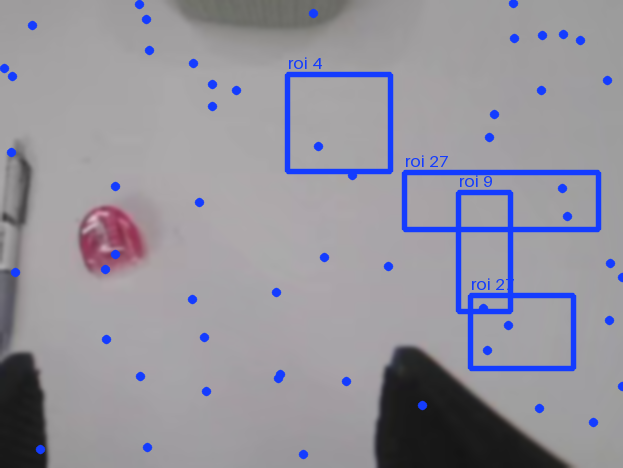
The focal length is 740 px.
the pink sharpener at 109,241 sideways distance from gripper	0.06 m left
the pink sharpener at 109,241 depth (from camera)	0.47 m
